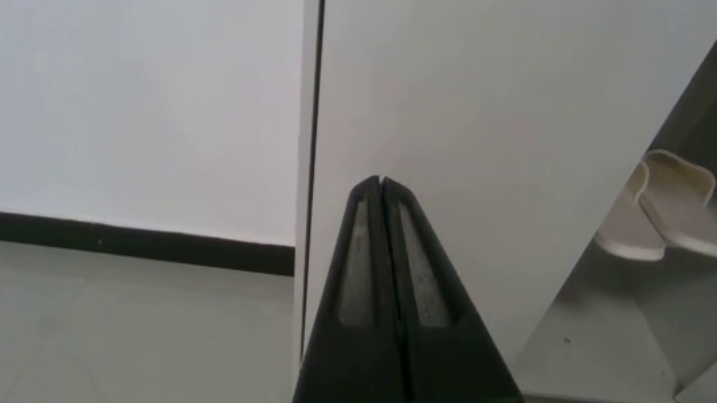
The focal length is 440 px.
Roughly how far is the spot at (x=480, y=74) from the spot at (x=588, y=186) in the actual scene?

About 0.145m

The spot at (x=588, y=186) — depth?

About 0.381m

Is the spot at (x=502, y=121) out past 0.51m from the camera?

No

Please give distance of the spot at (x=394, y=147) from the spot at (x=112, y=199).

About 0.657m

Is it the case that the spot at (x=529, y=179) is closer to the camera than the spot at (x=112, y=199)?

Yes

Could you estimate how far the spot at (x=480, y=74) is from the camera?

About 0.323m

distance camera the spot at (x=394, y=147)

About 0.360m

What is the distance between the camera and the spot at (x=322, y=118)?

About 0.343m

